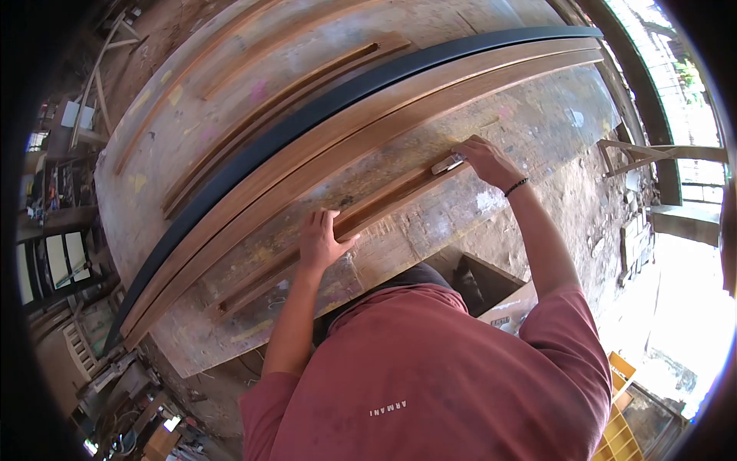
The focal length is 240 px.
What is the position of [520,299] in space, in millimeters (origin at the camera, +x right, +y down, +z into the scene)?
(538, 232, 755)

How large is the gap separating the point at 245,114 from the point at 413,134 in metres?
0.464

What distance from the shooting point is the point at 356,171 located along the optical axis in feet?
1.851

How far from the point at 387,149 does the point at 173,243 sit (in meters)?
0.687

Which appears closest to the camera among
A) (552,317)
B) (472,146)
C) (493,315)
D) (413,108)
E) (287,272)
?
(552,317)

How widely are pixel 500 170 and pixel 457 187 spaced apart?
169mm

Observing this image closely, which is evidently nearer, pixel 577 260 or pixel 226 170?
pixel 226 170

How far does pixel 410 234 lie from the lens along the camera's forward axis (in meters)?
0.600

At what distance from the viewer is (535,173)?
576 millimetres

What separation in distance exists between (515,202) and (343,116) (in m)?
0.428

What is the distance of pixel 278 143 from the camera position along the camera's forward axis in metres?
0.508

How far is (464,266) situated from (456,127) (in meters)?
1.090

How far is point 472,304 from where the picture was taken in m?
1.456

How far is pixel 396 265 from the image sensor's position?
60.9cm

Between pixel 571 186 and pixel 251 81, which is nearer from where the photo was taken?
pixel 251 81

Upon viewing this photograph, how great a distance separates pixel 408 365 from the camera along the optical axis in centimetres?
24.4

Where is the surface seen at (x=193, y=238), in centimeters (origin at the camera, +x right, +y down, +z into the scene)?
(-52.8, 0.3, 52.6)

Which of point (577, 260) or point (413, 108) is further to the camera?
point (577, 260)

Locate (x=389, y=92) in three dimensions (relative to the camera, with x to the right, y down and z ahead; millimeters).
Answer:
(28, -354, 498)

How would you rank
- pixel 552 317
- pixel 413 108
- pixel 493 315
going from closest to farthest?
pixel 552 317, pixel 413 108, pixel 493 315

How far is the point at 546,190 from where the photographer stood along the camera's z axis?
135.0 centimetres

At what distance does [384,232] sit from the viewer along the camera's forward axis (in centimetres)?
59.4

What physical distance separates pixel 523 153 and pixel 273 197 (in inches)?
27.50
